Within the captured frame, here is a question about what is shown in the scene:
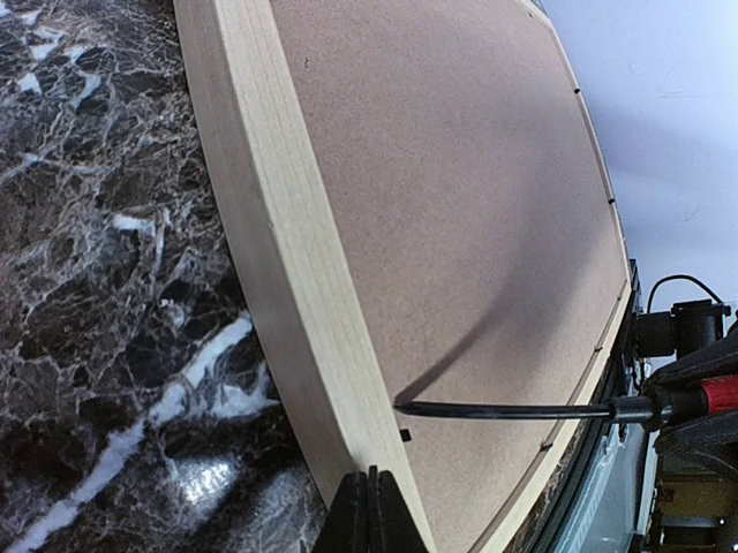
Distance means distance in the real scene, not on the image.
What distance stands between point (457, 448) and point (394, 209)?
8.9cm

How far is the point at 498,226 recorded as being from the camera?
17.5 cm

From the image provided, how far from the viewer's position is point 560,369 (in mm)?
211

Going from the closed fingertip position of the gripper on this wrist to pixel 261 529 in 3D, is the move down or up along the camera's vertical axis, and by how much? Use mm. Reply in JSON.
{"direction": "down", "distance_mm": 19}

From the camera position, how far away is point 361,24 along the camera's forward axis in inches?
5.12

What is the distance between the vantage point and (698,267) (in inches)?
21.07

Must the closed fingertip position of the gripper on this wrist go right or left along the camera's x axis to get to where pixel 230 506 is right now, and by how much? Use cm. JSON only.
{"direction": "left", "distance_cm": 3.8}

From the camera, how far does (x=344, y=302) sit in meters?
0.097

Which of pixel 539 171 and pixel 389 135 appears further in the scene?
pixel 539 171

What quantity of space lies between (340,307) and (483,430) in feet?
0.300

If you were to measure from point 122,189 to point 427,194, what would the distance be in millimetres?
101

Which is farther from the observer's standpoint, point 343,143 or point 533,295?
point 533,295

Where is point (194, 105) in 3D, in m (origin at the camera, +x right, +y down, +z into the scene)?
(-0.047, -0.049, 0.098)

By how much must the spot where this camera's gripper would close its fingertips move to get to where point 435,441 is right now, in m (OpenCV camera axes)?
(0.024, 0.002, 0.033)

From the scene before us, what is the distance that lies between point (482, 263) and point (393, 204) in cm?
5.5

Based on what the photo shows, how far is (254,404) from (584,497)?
1.124 feet

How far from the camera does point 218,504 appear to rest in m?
0.091

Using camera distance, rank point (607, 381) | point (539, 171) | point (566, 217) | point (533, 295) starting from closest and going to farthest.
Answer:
point (533, 295)
point (539, 171)
point (566, 217)
point (607, 381)

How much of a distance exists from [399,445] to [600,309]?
265mm

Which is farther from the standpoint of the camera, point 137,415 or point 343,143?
point 343,143

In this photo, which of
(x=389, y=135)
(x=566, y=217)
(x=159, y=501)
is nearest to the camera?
(x=159, y=501)

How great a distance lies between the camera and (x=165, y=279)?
9.1 cm

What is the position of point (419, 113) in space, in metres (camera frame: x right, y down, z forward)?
(0.024, -0.064, 0.145)

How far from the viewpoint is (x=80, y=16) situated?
76 mm

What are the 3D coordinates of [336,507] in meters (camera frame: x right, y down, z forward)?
(-0.005, 0.048, 0.073)

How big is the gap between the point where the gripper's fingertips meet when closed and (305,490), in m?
0.028

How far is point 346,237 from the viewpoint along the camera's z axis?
112 mm
